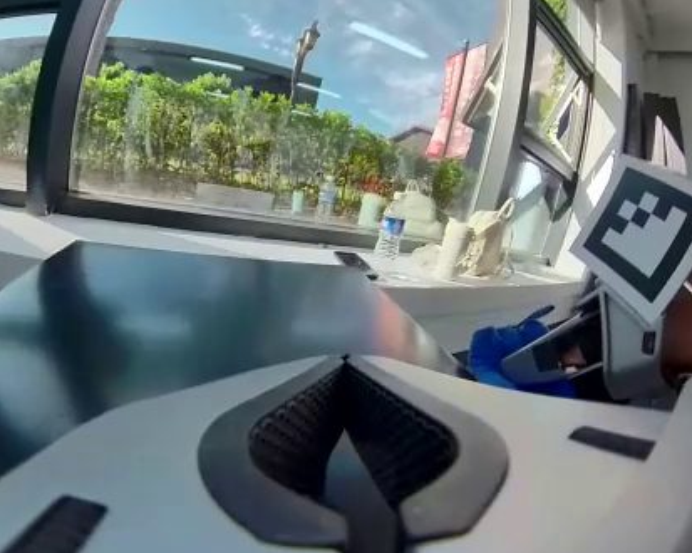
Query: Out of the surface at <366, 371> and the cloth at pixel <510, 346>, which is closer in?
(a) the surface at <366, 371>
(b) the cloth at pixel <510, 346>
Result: (a)
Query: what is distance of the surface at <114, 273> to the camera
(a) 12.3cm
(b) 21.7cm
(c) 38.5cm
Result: (b)
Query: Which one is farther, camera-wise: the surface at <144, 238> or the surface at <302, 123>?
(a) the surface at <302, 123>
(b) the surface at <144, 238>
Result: (a)
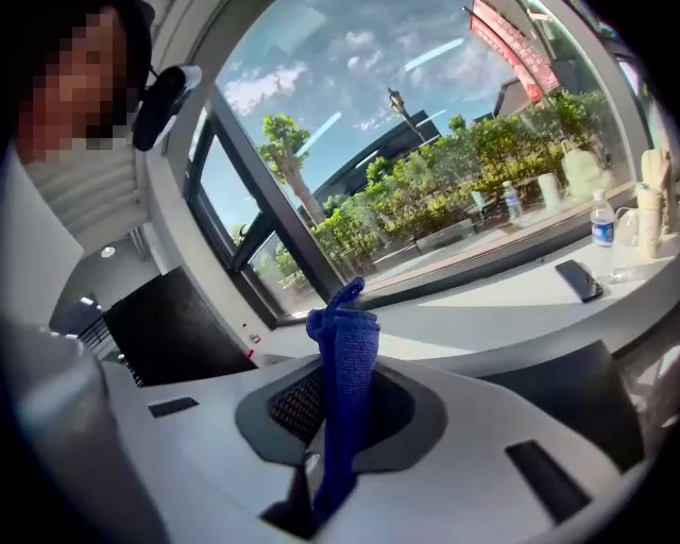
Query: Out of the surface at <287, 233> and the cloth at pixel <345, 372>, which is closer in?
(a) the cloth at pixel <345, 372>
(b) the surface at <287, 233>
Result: (a)
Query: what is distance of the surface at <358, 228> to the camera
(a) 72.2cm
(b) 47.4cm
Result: (a)
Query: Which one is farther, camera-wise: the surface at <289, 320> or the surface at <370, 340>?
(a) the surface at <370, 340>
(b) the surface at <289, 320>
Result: (b)
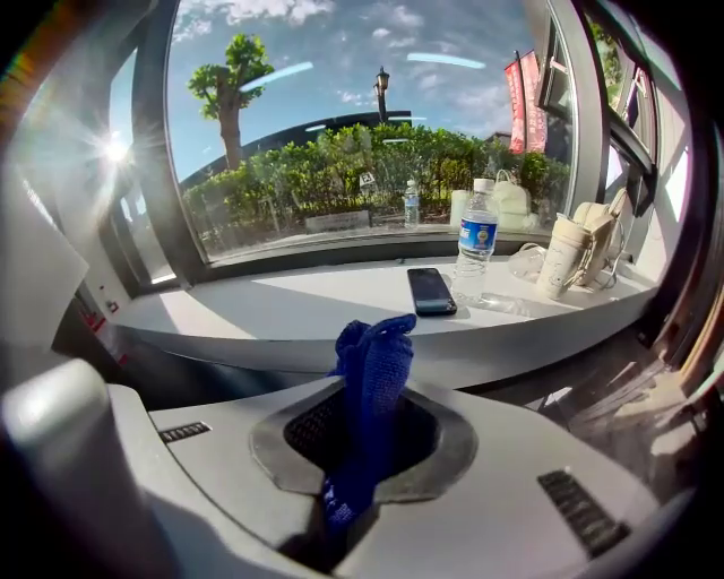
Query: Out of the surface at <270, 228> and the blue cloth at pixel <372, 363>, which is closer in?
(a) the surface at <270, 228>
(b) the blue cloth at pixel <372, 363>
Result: (b)
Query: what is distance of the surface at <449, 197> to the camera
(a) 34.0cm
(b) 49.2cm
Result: (b)
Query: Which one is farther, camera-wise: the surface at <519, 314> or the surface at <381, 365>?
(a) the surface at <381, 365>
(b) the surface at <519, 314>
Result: (b)
